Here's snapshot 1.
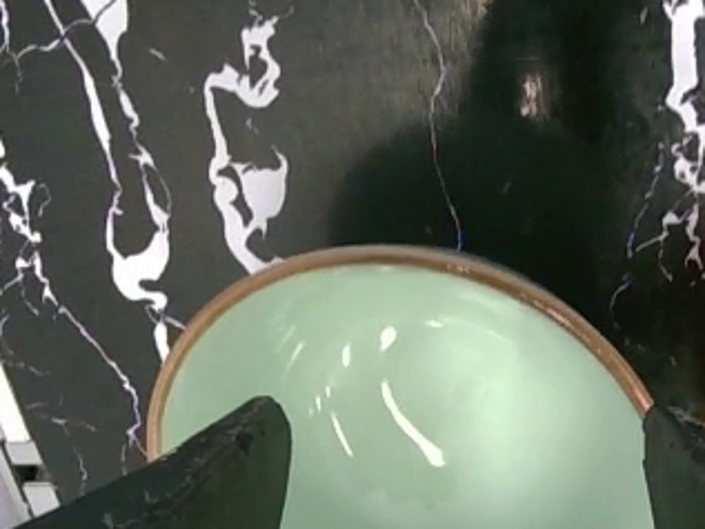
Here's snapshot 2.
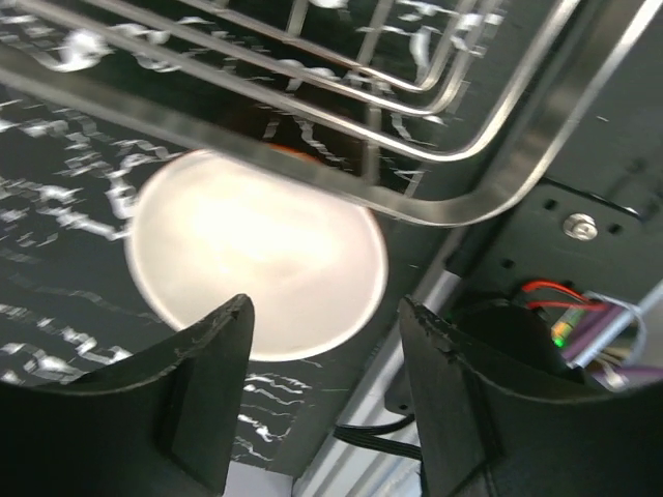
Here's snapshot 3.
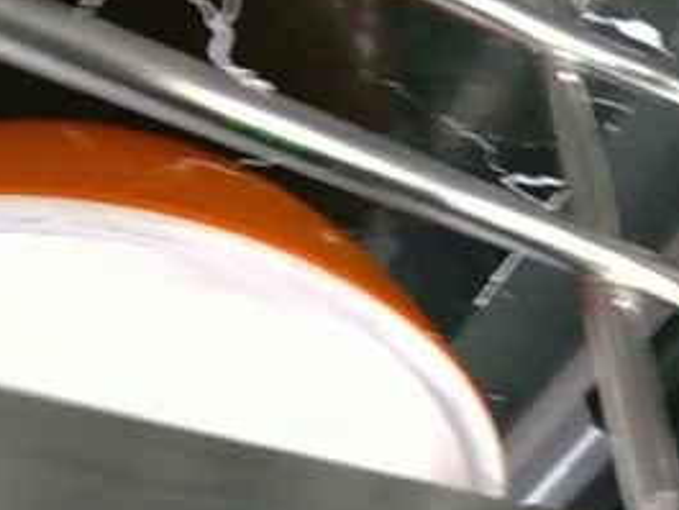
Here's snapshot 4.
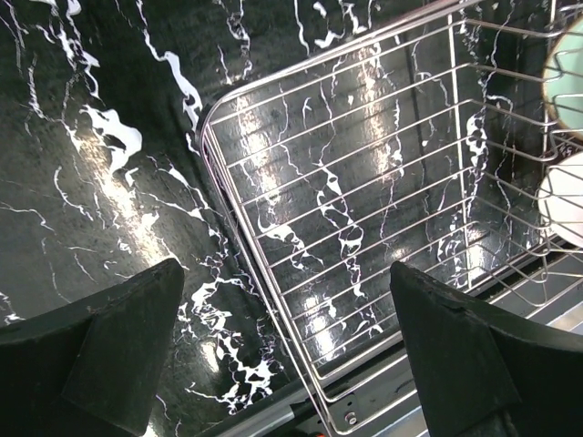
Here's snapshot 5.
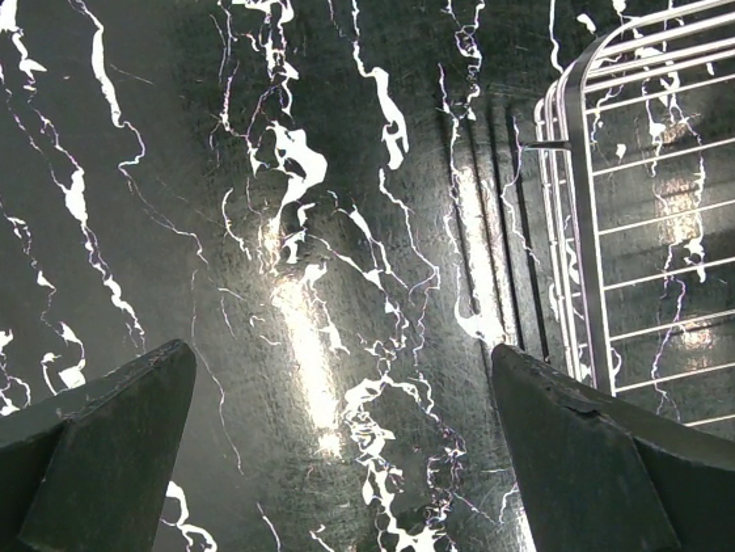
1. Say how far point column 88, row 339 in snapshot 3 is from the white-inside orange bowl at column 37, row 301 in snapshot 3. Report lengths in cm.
~0.8 centimeters.
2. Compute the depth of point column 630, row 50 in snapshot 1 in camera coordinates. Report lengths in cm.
~19.9 centimeters.
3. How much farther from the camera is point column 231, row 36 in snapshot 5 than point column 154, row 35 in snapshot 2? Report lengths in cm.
7.7 centimeters.
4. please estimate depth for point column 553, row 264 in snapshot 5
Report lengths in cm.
~29.2 centimeters.
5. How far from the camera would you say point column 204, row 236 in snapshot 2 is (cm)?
~20.0 centimeters.
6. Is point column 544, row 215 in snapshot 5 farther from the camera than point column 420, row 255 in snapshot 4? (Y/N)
N.
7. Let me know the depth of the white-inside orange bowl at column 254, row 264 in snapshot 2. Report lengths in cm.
~21.4 centimeters.
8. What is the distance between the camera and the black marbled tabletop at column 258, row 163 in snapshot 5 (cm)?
~27.6 centimeters.
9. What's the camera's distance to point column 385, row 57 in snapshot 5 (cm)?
~26.7 centimeters.
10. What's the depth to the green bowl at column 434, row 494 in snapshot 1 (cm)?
~22.7 centimeters.
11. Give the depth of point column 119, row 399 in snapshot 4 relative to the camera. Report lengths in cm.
~9.4 centimeters.
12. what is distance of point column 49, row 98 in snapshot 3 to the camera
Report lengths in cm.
~15.4 centimeters.
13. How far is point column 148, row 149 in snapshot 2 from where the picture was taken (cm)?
~21.5 centimeters.
